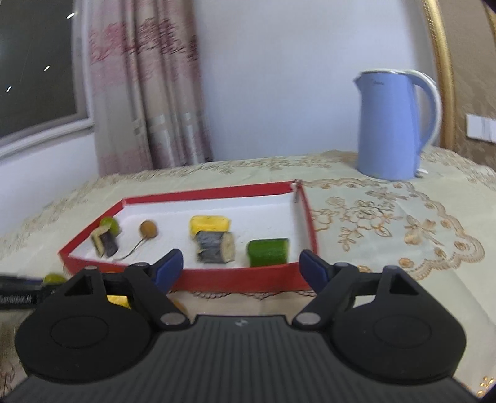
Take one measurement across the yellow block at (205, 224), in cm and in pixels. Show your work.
Actual size ~ 5.0 cm
Endpoints: (190, 227), (229, 220)
Size in the image = sqrt((229 - 190)**2 + (227 - 220)**2) = 40 px
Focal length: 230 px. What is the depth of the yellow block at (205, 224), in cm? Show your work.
Depth = focal length * actual size / size in the image = 230 * 5.0 / 40 = 28.8 cm
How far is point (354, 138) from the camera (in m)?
0.970
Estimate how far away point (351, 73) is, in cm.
84.4
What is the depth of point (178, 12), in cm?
96.0
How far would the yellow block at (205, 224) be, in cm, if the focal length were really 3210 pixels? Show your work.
Depth = focal length * actual size / size in the image = 3210 * 5.0 / 40 = 401.2 cm
